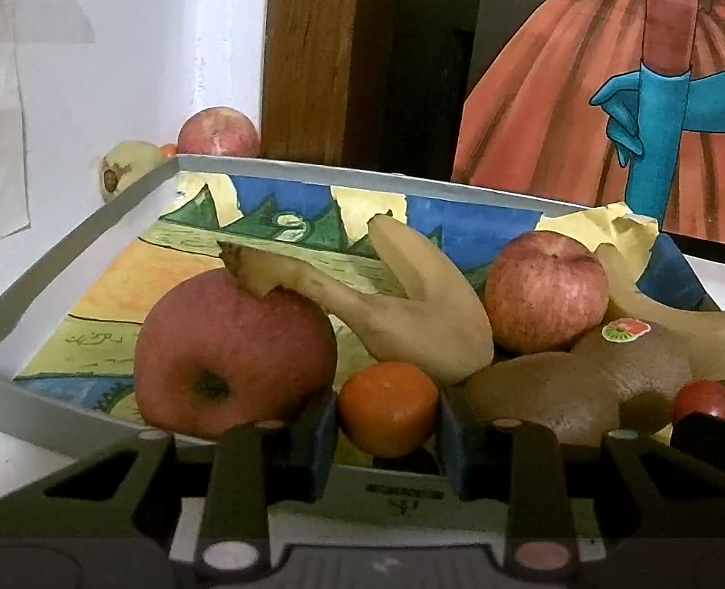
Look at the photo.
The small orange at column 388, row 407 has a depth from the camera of 141 mm.
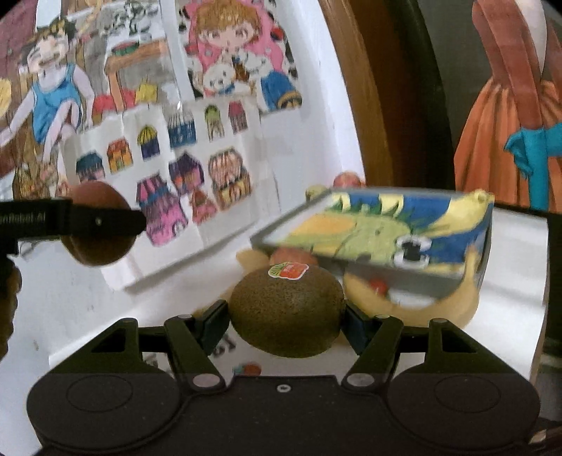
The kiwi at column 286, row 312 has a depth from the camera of 109 mm.
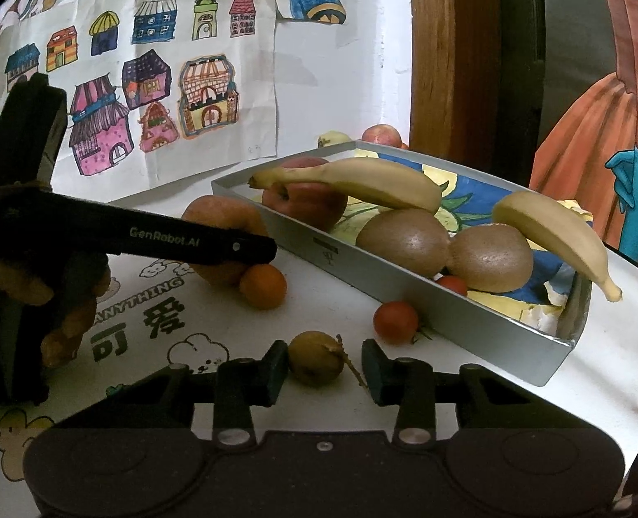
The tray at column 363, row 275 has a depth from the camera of 198 mm.
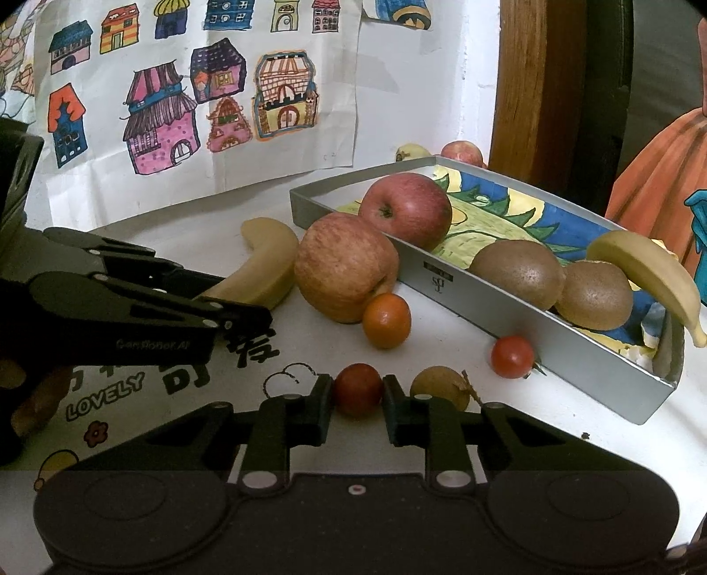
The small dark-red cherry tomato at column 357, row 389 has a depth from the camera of 132 mm.
